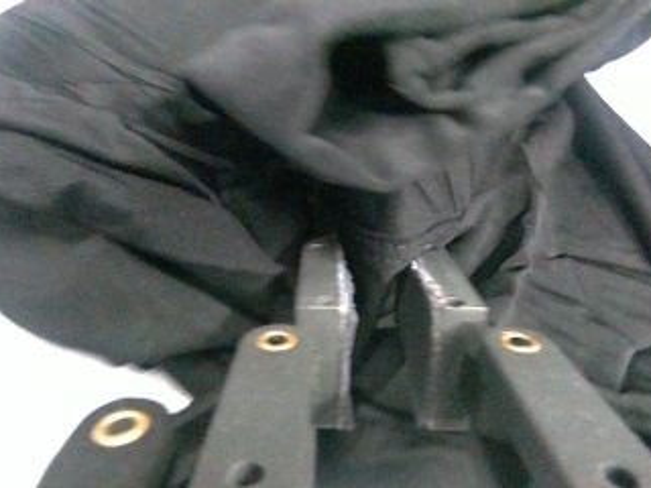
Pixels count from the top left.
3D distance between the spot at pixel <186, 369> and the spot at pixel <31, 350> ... 2.7 cm
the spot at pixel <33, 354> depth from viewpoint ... 8.0 cm
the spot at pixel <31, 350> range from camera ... 8.0 cm
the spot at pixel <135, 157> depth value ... 8.8 cm
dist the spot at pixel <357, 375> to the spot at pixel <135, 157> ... 6.3 cm
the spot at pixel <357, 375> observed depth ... 9.3 cm
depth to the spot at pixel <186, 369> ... 8.6 cm
